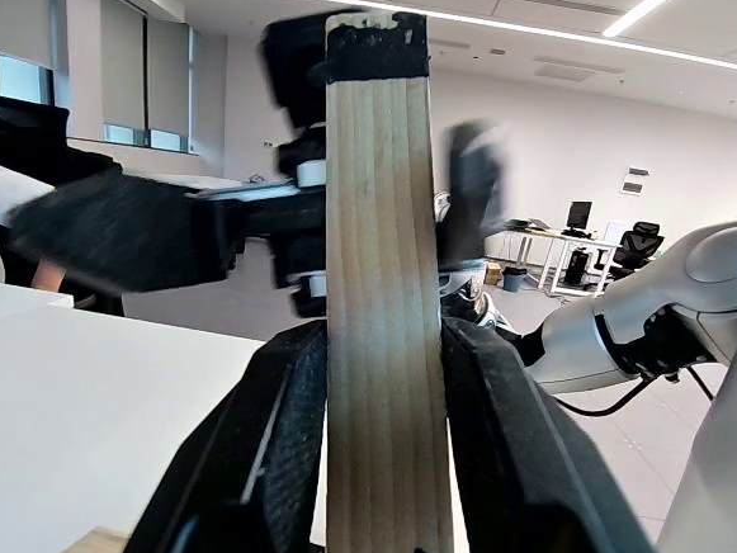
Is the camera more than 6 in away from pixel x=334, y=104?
No
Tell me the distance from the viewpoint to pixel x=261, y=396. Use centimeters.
Roughly 6.4 cm
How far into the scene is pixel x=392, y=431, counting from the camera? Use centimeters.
Roughly 8.7 cm
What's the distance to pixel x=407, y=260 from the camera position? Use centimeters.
Roughly 9.8 cm
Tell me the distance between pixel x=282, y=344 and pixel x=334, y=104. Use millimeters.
Roughly 68 mm
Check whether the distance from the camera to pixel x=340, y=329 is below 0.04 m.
No
